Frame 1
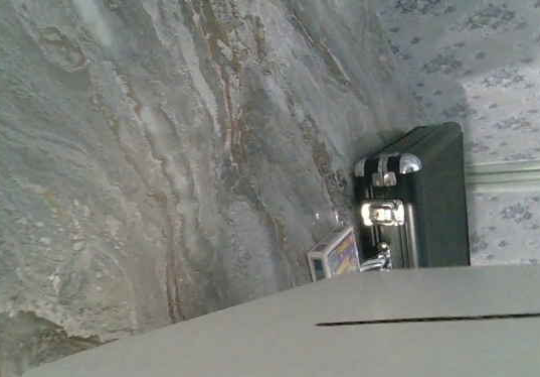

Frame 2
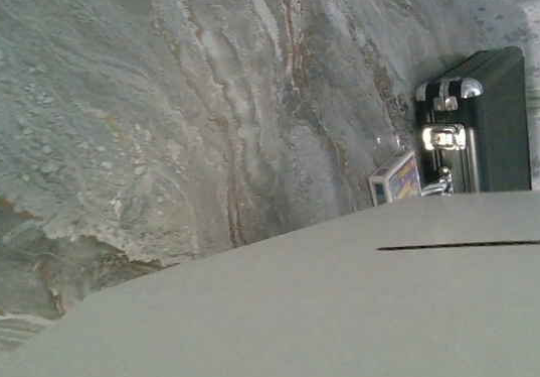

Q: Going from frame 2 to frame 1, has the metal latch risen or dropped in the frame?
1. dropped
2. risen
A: 1
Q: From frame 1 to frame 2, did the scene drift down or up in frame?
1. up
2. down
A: 1
